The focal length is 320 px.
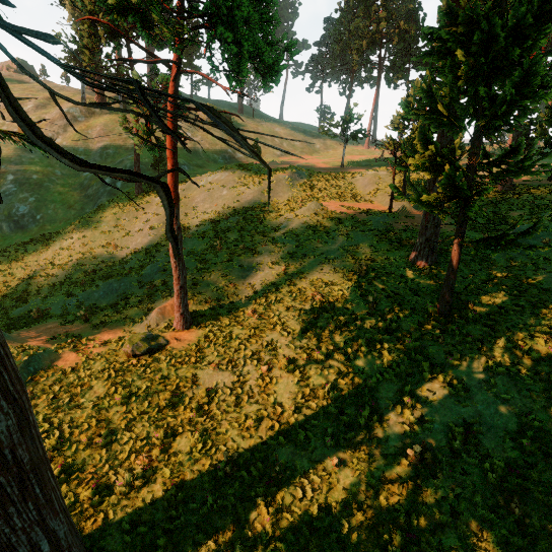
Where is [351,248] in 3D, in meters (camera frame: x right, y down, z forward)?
(4.64, -1.73, 19.59)

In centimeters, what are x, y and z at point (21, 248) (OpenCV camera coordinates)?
(-2305, -259, 3033)

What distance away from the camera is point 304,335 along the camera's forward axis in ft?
45.0

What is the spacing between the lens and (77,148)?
141 feet

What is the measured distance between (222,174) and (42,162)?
24.1 metres

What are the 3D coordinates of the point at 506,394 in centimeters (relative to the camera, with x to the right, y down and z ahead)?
(671, 341, 926)

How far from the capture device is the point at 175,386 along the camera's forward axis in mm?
13228

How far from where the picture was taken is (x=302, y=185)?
3161 cm

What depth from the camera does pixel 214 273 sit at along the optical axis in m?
19.9

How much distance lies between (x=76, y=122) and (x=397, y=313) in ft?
174

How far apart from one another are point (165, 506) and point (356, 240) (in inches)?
634

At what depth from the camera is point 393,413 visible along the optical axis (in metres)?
9.84

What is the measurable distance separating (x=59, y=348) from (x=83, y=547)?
32.3 ft

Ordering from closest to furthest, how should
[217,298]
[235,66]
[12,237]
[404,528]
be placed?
1. [404,528]
2. [235,66]
3. [217,298]
4. [12,237]

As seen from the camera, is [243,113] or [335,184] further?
[243,113]

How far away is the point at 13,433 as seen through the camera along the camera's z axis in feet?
19.9

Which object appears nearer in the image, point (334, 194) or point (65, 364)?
point (65, 364)

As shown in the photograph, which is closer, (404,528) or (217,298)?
(404,528)

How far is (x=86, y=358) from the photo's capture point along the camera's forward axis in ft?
49.4

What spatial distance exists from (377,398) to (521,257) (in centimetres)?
1128

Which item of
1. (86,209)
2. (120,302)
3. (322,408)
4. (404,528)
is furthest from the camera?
(86,209)

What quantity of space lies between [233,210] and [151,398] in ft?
59.9

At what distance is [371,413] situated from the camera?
1006cm
